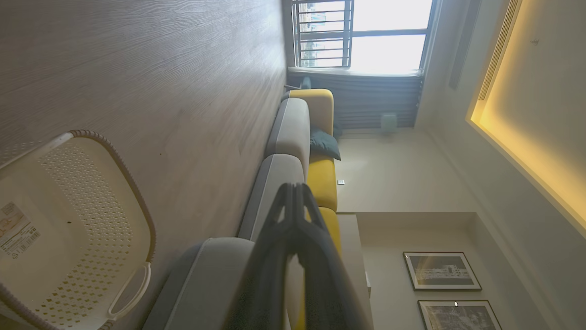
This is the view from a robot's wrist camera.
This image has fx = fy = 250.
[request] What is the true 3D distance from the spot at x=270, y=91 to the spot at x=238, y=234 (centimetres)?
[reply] They're about 140.5 centimetres apart.
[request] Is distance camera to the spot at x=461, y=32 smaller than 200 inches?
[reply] yep
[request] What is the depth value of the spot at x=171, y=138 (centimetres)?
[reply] The camera is 83.2 centimetres from the spot at x=171, y=138.
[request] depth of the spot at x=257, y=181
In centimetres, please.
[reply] I'd say 165.5 centimetres.
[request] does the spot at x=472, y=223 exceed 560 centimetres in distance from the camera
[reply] nope
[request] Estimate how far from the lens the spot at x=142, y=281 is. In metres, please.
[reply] The spot at x=142, y=281 sits about 0.465 metres away.
